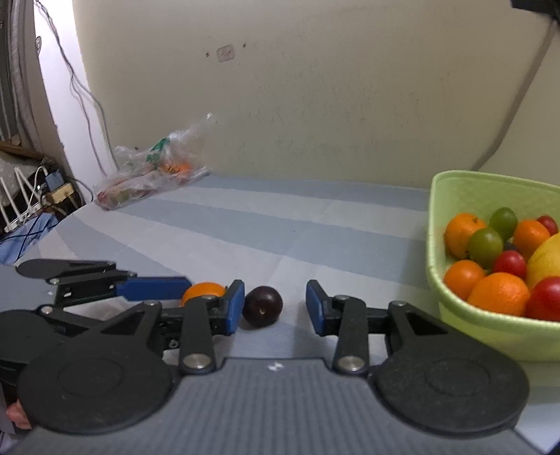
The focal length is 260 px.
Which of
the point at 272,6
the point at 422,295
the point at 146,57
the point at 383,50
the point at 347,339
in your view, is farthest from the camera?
the point at 146,57

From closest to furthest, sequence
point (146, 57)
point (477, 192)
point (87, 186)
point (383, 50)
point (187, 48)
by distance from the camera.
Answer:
1. point (477, 192)
2. point (383, 50)
3. point (187, 48)
4. point (146, 57)
5. point (87, 186)

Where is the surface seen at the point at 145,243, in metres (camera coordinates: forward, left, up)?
(0.303, 0.163, -0.024)

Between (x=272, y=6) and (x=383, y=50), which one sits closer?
(x=383, y=50)

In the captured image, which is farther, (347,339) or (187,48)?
(187,48)

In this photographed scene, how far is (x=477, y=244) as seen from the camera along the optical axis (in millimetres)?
131

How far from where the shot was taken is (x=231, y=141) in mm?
441

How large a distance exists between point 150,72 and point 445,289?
602 mm

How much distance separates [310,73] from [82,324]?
0.360 m

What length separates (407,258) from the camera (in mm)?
190

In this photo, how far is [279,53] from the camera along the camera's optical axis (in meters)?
0.311

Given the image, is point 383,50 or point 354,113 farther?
point 354,113

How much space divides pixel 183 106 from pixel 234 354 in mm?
461

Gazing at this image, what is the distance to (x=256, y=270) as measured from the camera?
0.217 metres

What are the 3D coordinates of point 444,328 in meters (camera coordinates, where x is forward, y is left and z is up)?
(0.063, -0.053, -0.032)

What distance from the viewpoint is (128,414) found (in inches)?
1.36

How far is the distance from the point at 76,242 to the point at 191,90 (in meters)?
0.344

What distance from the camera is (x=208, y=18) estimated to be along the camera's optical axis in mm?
321

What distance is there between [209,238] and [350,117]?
0.236m

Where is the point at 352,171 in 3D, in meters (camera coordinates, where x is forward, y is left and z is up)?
(0.358, -0.115, 0.076)

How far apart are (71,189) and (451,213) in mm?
878

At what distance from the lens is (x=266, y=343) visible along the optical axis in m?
0.151

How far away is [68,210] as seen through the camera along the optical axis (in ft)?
1.993
